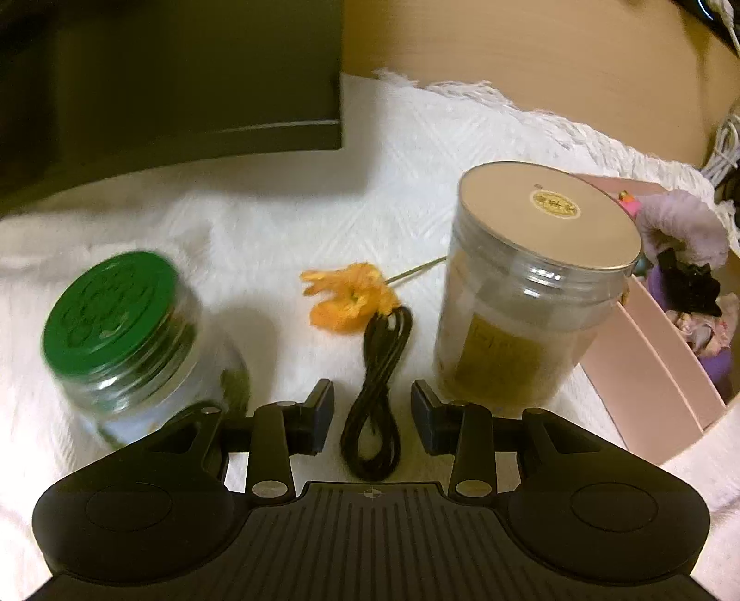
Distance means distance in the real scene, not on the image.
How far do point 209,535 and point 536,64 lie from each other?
39.3 centimetres

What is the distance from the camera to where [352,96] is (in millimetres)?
239

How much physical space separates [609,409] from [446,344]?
0.349 feet

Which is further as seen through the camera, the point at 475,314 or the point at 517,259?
the point at 475,314

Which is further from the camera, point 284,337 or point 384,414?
point 284,337

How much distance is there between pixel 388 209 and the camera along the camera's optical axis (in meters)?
0.243

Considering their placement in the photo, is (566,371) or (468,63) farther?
(468,63)

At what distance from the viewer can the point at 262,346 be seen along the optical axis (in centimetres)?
18.1

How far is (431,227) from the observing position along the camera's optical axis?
242 mm

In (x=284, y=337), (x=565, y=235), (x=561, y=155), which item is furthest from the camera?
(x=561, y=155)

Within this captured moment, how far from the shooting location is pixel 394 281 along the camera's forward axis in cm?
21.6

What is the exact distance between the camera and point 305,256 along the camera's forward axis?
0.227 m

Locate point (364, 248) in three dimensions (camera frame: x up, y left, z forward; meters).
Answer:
(0.039, 0.006, 0.231)

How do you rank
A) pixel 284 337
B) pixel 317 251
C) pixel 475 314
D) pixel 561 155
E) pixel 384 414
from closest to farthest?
pixel 475 314
pixel 384 414
pixel 284 337
pixel 317 251
pixel 561 155

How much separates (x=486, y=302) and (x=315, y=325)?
10.4cm

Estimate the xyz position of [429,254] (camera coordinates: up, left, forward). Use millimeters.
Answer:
(36, -38, 233)

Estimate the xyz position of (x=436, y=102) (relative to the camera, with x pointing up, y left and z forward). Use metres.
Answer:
(0.165, -0.051, 0.241)

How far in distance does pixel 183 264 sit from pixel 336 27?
170 mm

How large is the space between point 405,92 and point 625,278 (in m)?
0.231

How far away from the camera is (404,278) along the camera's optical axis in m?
0.219

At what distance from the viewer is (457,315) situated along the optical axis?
133mm

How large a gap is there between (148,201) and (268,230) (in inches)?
4.85

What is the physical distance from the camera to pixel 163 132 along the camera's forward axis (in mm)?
165
